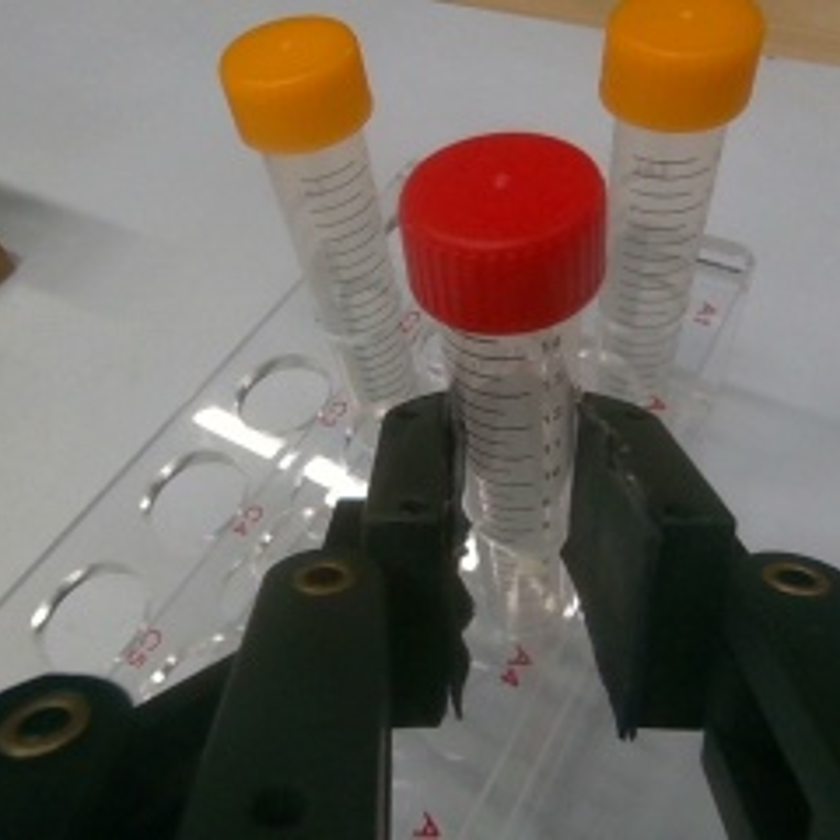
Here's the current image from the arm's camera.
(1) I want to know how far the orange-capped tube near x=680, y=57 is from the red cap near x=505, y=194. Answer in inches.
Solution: 2.0
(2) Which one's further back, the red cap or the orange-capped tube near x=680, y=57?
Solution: orange-capped tube
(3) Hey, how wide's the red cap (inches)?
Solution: 0.6
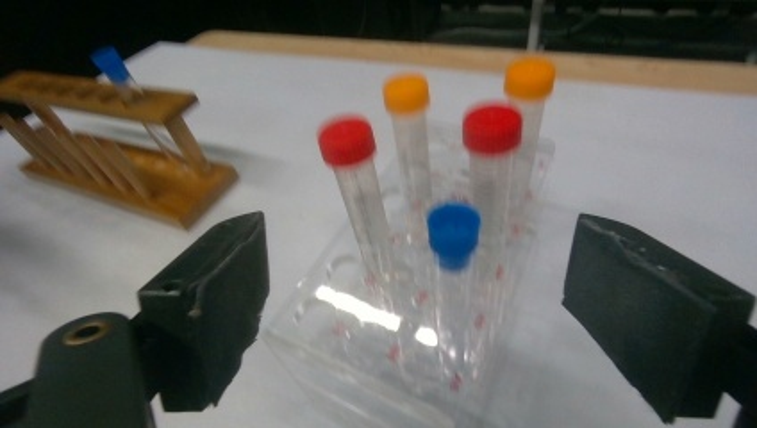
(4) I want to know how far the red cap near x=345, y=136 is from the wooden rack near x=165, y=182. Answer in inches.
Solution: 10.2
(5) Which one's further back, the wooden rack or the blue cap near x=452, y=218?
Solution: wooden rack
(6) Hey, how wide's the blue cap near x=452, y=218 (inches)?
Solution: 0.6
